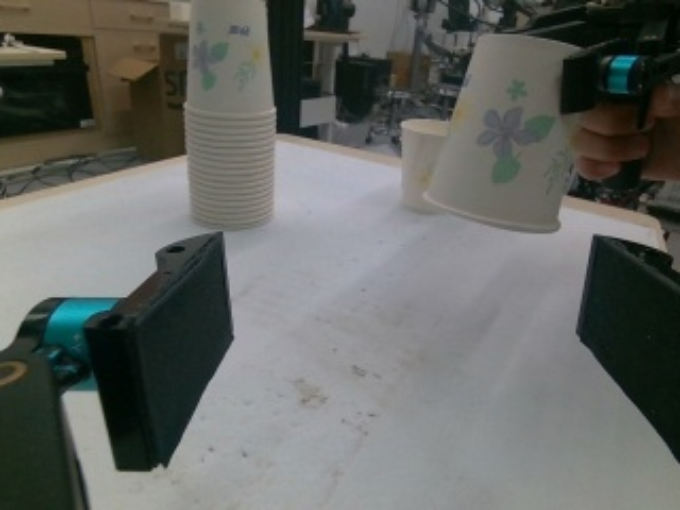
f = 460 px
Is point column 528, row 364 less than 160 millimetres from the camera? No.
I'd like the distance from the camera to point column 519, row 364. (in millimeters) In camera coordinates, point column 519, row 364 has a depth of 257 millimetres.
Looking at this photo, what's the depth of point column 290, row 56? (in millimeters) The camera is separated from point column 290, row 56 by 1379 millimetres.
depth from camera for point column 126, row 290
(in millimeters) From the viewpoint of this photo, point column 126, row 290 is 298 millimetres away.
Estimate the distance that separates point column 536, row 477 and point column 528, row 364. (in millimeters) From point column 536, row 477 to point column 528, row 364 it is 77 millimetres.
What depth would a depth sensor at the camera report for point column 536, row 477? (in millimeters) Point column 536, row 477 has a depth from the camera of 191 millimetres.
